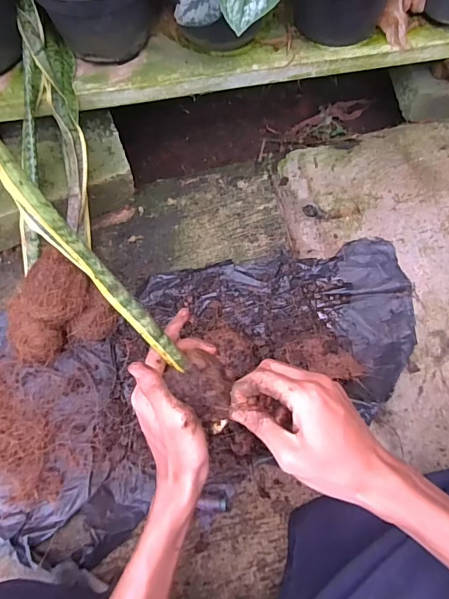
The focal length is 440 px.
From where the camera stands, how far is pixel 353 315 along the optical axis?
25.34 inches

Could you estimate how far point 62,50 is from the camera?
1.909ft

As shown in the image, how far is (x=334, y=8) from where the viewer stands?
538mm

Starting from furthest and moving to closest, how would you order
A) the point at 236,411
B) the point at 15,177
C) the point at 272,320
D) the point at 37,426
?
the point at 272,320, the point at 37,426, the point at 236,411, the point at 15,177

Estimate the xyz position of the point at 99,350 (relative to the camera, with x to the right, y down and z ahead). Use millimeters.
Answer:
(-171, 61, 628)

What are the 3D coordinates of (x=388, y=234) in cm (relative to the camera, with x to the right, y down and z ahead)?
(26.1, -10.9, 68.0)

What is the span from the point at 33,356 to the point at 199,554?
310mm

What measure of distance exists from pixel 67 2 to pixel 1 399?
19.72 inches

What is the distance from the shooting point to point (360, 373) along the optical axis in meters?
0.58

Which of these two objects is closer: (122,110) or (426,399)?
(426,399)

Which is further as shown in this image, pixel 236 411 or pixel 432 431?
pixel 432 431

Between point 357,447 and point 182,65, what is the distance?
54.4 cm

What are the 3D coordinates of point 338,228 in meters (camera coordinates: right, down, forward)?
(0.184, -0.120, 0.688)

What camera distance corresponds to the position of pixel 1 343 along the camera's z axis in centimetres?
64.0

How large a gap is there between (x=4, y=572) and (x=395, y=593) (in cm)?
43.5

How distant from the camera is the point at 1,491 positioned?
0.59m

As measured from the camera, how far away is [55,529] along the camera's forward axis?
56.8cm

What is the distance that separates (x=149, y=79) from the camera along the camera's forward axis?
0.59 meters

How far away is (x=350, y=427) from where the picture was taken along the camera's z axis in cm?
34.7

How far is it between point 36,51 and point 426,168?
24.98 inches

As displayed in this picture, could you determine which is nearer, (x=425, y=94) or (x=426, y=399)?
(x=426, y=399)

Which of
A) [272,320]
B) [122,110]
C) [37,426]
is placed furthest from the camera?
[122,110]

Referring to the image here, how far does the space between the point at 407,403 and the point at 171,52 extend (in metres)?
0.60
